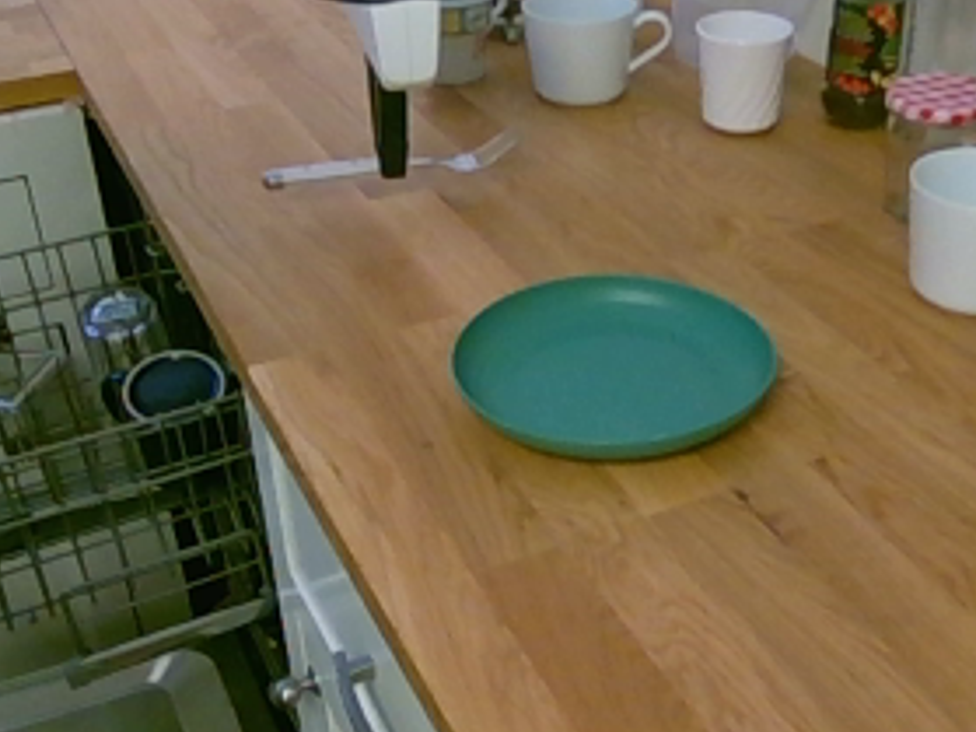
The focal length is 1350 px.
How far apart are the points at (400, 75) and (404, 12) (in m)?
0.04
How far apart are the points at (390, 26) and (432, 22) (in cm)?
2.8
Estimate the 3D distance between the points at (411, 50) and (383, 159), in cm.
14.2
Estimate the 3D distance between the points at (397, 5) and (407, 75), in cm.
4.6
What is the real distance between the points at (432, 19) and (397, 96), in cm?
11.1
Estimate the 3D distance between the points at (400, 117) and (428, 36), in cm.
11.8
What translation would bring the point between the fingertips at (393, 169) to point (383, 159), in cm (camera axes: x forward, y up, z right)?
-1.8, 0.5, -0.5
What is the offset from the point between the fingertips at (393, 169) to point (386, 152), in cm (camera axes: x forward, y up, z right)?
-2.2, 1.0, -0.2
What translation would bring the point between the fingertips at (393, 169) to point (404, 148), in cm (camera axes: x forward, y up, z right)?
-1.9, 1.3, 1.1
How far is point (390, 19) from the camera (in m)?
0.87
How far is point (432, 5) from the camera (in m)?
0.88
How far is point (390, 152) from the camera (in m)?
1.01
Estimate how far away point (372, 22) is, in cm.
87.1
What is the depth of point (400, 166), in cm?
102.0
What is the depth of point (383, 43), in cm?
87.7
